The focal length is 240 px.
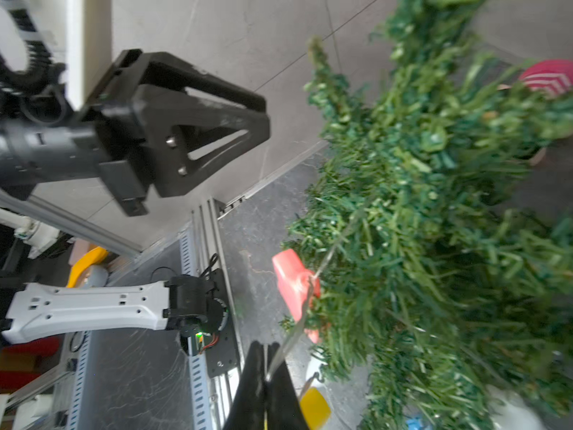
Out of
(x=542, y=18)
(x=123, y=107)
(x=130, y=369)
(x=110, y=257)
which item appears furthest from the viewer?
(x=110, y=257)

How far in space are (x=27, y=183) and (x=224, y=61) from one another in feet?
1.343

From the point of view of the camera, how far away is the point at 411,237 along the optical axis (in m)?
0.124

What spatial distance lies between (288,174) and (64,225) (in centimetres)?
56.4

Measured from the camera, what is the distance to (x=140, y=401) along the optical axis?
19.31 inches

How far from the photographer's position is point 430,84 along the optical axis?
0.084 metres

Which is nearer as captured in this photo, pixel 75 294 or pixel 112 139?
pixel 112 139

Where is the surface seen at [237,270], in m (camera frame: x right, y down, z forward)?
(-0.115, 0.118, 0.543)

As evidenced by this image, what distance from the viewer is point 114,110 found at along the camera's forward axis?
0.121m

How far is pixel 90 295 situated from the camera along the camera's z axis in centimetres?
34.5

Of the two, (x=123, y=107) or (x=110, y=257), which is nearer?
(x=123, y=107)

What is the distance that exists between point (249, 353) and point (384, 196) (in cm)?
9.8

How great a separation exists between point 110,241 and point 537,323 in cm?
80.6

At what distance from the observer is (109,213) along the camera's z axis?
59.8 cm

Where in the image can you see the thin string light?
(291, 335)

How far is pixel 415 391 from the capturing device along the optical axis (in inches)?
7.27

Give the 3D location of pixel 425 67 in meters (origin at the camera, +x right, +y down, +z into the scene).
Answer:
(0.045, -0.045, 0.082)

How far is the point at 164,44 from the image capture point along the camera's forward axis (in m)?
0.408
